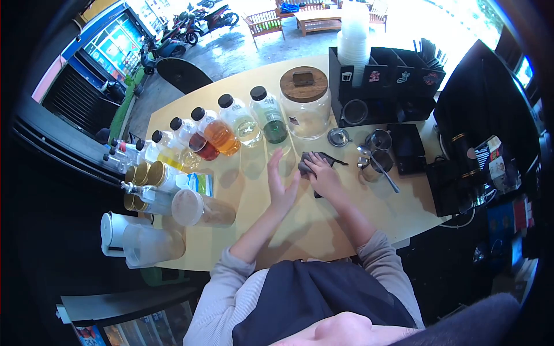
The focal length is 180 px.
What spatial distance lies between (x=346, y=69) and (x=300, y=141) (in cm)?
28.4

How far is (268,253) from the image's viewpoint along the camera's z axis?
51.9 centimetres

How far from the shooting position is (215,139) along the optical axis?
1.837 feet

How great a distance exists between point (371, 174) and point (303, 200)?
0.23 m

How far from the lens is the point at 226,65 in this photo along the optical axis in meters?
2.77

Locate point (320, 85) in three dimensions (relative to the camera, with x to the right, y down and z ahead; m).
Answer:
(0.101, -0.232, 0.393)

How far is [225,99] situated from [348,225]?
468 mm

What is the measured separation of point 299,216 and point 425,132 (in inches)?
22.68

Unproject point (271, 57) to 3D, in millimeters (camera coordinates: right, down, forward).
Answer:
(-163, -2121, 2566)

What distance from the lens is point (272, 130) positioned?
58.4 cm

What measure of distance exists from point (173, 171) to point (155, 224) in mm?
308

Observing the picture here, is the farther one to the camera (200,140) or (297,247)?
(200,140)

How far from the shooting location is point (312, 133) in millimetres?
573

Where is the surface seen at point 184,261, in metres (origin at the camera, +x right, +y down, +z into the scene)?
(-0.365, 0.315, 0.548)

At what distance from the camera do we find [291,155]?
0.59 metres

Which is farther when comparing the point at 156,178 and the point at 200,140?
the point at 200,140

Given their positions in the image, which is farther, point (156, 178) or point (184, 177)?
point (184, 177)

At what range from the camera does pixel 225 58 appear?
2871mm

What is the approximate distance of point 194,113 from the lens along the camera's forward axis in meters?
0.42

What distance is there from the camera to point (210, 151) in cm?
61.3

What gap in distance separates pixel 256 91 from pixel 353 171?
1.228ft
